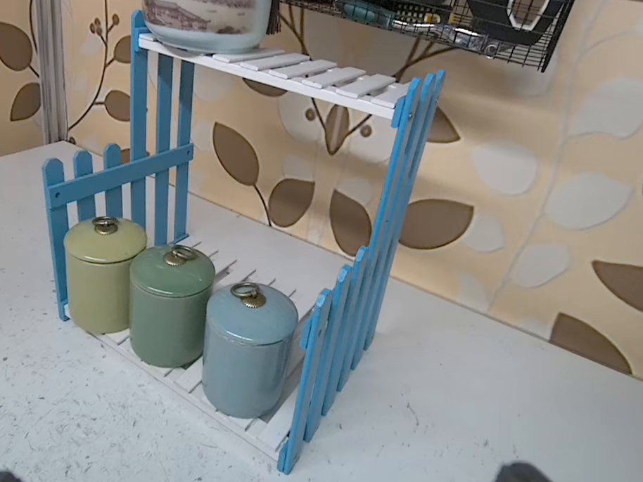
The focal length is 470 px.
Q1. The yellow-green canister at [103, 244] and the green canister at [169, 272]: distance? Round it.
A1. Approx. 8 centimetres.

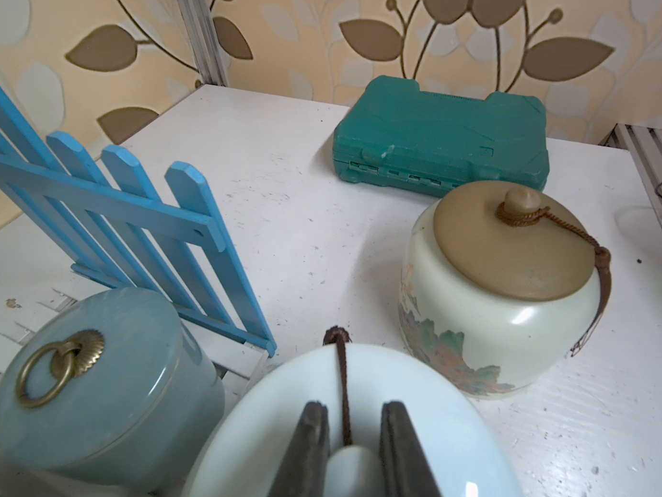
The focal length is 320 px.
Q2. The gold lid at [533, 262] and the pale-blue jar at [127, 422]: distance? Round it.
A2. Approx. 22 centimetres.

